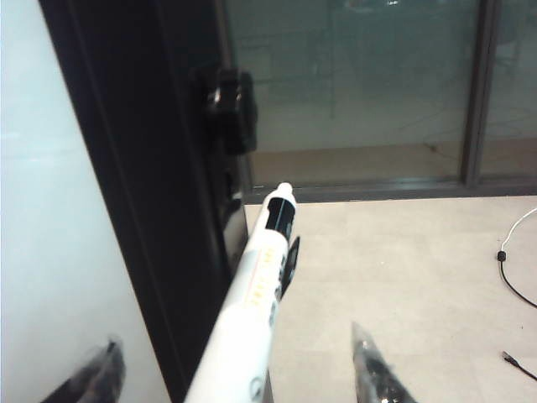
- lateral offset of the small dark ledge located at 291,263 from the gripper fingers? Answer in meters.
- 0.014 m to the right
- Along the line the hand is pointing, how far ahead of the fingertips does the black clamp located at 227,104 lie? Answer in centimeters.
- 2.9 cm
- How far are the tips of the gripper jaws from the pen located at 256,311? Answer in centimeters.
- 1.0 cm
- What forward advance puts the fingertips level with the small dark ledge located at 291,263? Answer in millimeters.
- 33 mm
